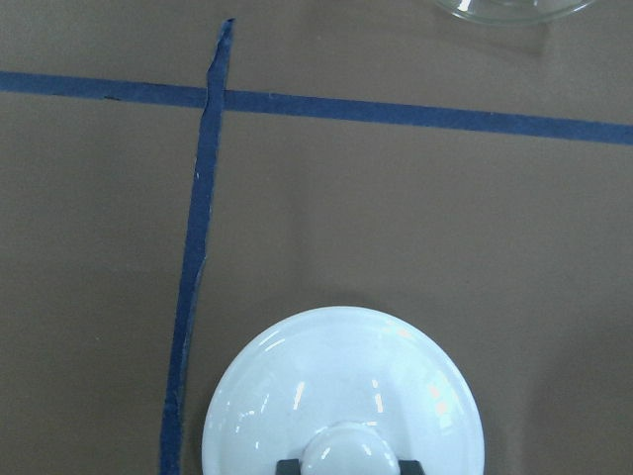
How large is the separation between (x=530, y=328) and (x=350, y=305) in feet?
0.258

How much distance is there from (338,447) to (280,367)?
0.036 metres

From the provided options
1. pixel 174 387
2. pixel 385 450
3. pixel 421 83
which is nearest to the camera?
pixel 385 450

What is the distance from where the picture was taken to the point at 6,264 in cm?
20.0

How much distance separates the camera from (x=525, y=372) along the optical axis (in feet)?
0.644

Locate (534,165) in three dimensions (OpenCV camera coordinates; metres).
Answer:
(0.100, -0.034, 0.210)

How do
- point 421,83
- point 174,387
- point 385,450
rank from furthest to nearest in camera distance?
point 421,83
point 174,387
point 385,450

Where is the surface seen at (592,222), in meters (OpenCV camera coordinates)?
(0.125, -0.008, 0.207)

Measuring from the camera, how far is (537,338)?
19.8cm

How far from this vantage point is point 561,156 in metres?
0.211

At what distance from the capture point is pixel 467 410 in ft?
0.602

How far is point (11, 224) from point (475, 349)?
0.690 ft

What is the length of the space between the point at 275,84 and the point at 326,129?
32mm

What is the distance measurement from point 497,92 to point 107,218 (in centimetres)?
18.7

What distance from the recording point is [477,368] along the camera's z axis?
7.72 inches

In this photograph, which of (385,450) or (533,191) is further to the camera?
(533,191)

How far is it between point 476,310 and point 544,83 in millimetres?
112

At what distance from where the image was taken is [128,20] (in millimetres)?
217

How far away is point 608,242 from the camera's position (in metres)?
0.205

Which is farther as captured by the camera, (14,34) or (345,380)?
(14,34)

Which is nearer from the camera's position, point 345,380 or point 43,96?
point 345,380

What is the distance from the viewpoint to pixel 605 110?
215 mm

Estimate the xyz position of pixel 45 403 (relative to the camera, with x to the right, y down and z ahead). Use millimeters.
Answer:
(-114, 69, 192)
